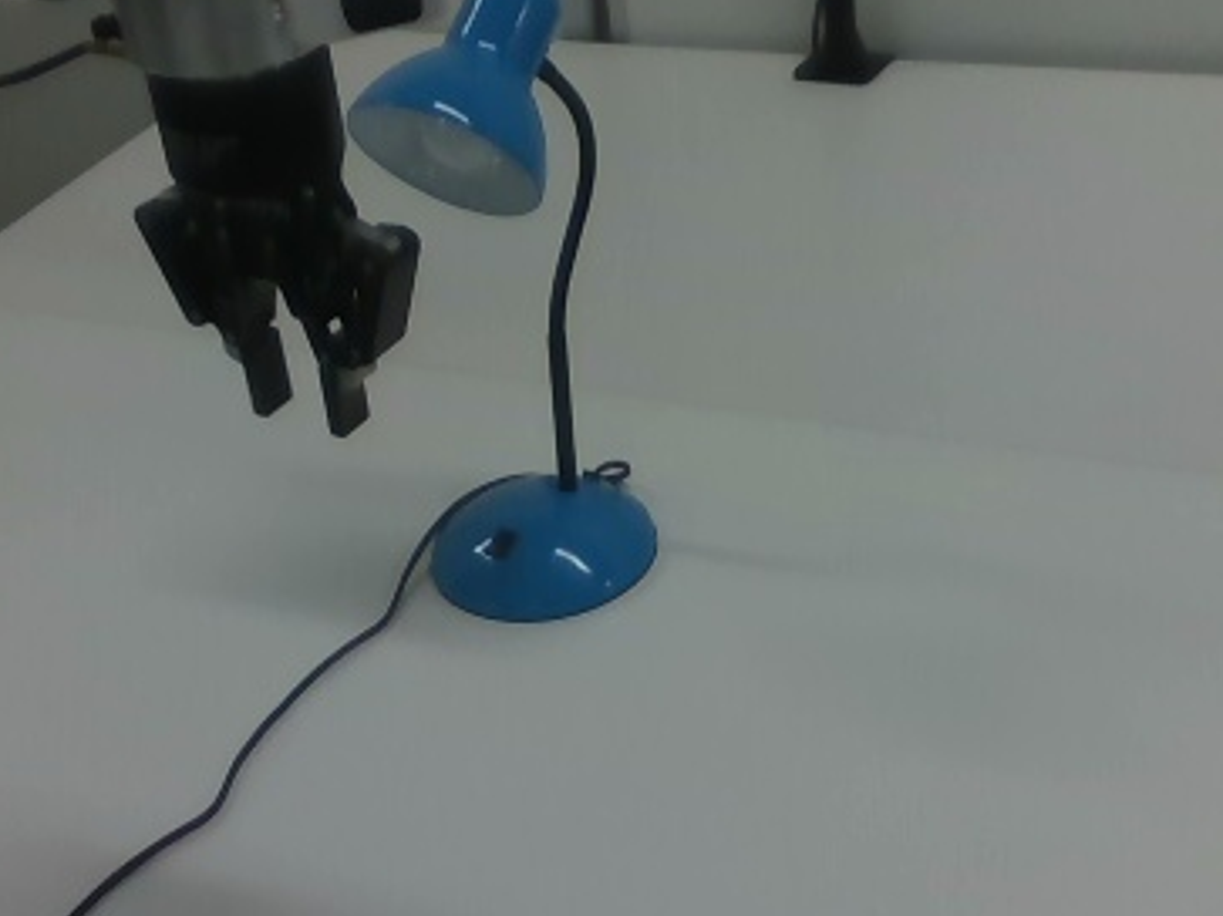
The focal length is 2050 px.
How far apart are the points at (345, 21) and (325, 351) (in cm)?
14.9
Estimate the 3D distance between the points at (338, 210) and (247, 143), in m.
0.054
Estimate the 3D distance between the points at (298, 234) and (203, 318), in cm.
8.4
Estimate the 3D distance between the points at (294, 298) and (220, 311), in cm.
6.1
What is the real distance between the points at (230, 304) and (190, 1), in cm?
15.6
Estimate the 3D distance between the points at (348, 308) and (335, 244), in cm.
4.6
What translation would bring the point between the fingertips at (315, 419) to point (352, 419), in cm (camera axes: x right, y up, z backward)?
1.9, -0.1, 2.4
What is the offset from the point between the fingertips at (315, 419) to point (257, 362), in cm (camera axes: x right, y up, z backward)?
-2.4, 2.5, 1.0
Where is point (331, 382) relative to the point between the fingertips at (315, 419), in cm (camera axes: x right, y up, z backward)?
1.2, 1.5, 3.7
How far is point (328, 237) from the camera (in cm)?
84.4
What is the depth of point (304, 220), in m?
0.845
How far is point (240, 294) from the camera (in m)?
0.888
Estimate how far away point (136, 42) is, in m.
0.797
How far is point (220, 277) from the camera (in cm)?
88.4
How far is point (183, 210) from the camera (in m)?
0.893
